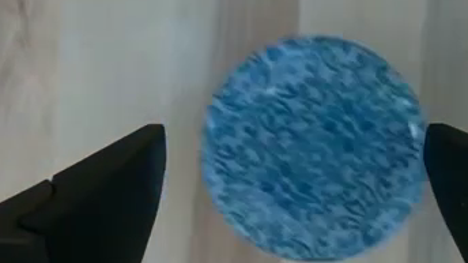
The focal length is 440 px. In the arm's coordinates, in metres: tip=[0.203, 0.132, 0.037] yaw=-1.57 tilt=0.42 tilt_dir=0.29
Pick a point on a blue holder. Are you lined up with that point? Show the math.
Blue holder: at (313, 146)
Going straight down, the gripper lands at: (300, 145)
Error right in the picture ~ 0.003 m
Error up in the picture ~ 0.000 m
Picture right, in the arm's axes = (cos(yaw), sin(yaw)) = (cos(-1.57), sin(-1.57)) = (0.001, -1.000)
Picture up, in the arm's axes = (-sin(yaw), cos(yaw)) = (1.000, 0.001)
Move = error right * picture right + error up * picture up = 0.003 * (0.001, -1.000) + 0.000 * (1.000, 0.001) = (0.000, -0.003) m
New position = tip + move = (0.203, 0.132) + (0.000, -0.003) = (0.203, 0.129) m
Distance to move = sqrt(0.000**2 + (-0.003)**2) = 0.003 m
Lined up (within 0.02 m)? 0.003 < 0.02, so yes
